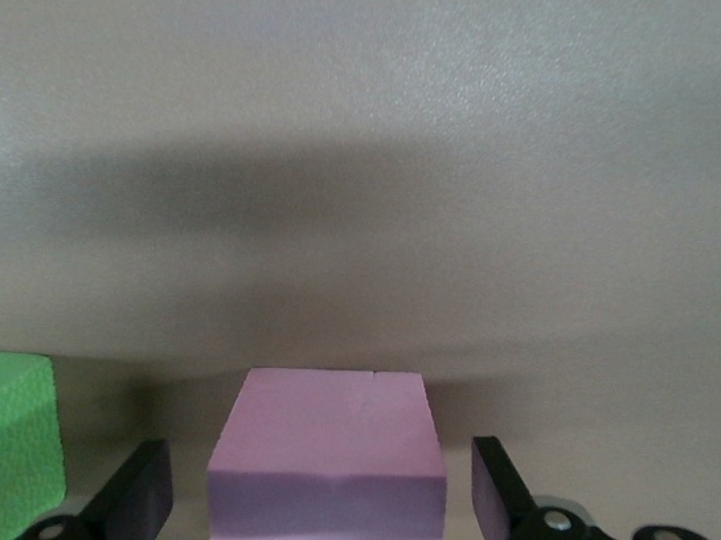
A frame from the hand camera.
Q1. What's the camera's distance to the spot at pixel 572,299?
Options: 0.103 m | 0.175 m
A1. 0.175 m

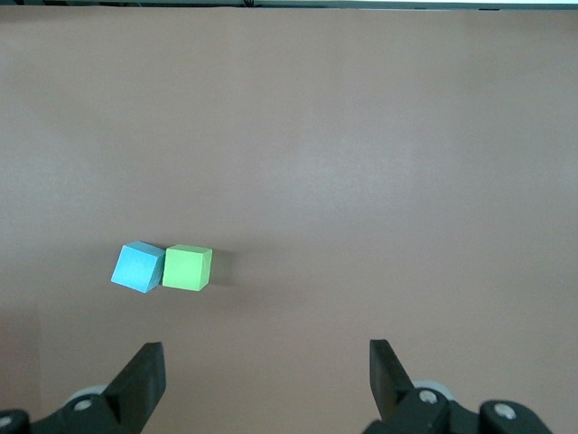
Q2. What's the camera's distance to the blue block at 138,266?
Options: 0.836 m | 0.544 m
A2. 0.544 m

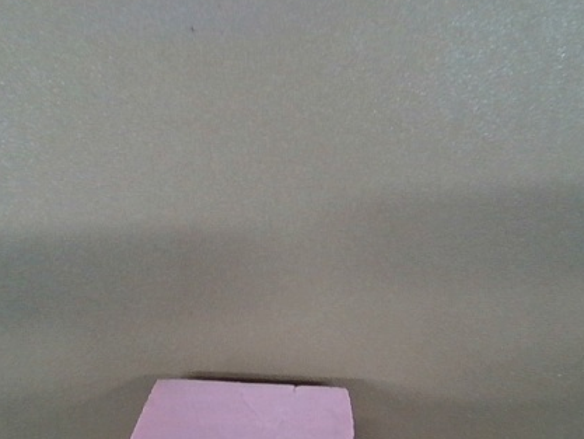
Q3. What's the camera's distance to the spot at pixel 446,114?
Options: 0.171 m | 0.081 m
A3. 0.171 m

